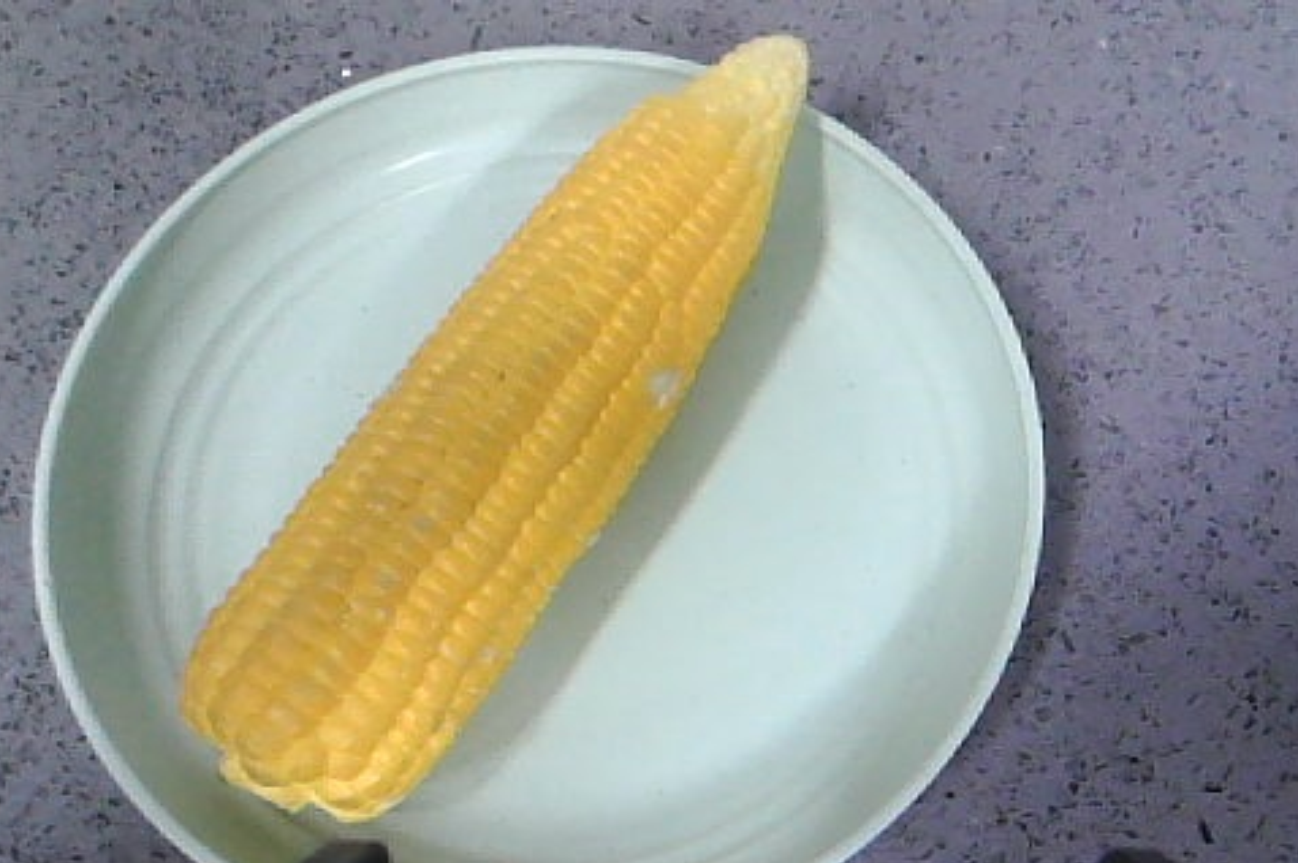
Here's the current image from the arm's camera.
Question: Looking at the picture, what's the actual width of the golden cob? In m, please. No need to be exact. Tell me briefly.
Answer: Best guess: 0.04m.

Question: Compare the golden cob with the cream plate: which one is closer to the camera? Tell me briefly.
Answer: The golden cob is in front.

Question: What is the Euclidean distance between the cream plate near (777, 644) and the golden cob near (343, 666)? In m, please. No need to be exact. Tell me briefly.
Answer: It comes to 0.09m.

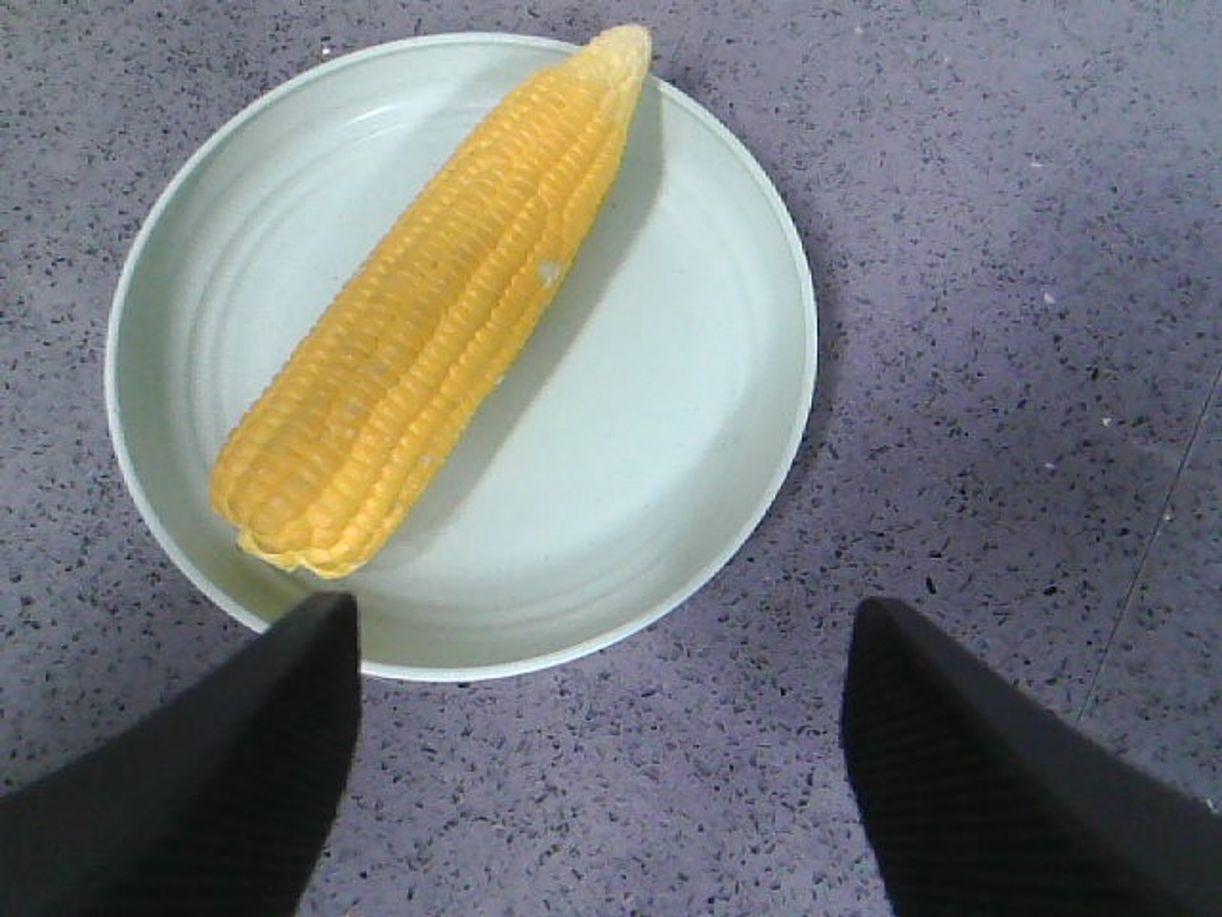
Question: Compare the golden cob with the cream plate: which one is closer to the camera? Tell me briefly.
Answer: The golden cob is in front.

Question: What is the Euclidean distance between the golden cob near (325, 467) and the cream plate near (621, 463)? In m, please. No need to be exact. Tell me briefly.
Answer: It comes to 0.08m.

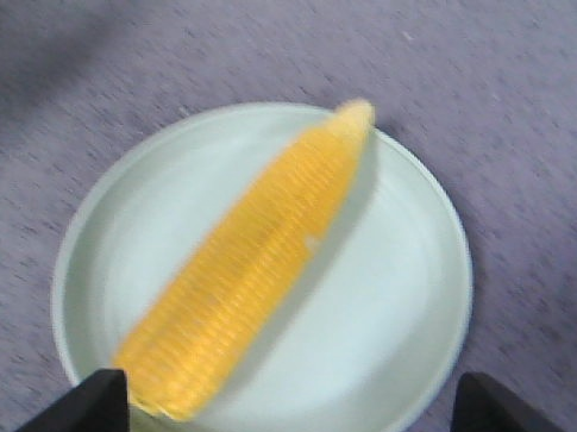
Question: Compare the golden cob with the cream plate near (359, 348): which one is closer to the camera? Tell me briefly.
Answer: The golden cob is in front.

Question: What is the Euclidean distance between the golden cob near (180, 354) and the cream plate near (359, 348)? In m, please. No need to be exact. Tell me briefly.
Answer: It comes to 0.09m.

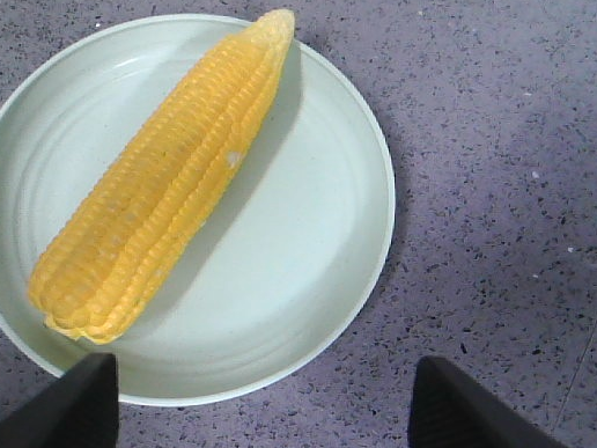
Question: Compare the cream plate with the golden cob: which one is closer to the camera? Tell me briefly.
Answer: The golden cob is in front.

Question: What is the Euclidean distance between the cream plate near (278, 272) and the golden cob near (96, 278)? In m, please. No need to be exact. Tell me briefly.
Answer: It comes to 0.09m.

